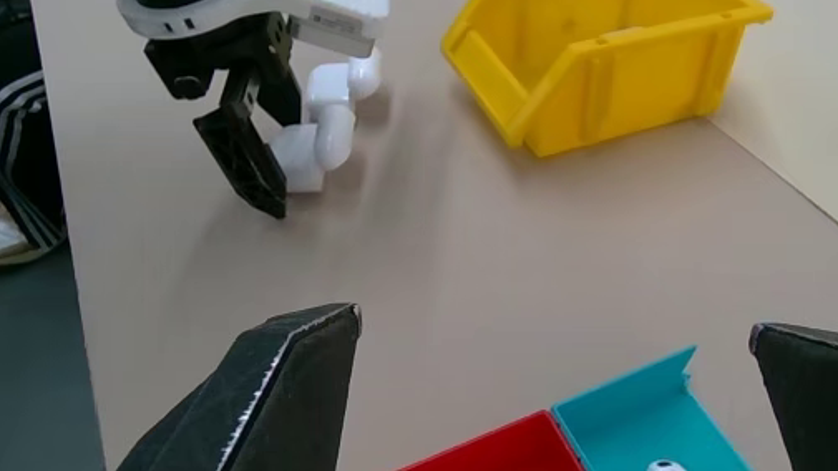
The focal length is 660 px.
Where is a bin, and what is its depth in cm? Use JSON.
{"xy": [589, 47], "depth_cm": 34.9}
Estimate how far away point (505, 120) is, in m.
0.377
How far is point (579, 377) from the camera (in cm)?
29.3
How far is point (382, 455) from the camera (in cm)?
26.5
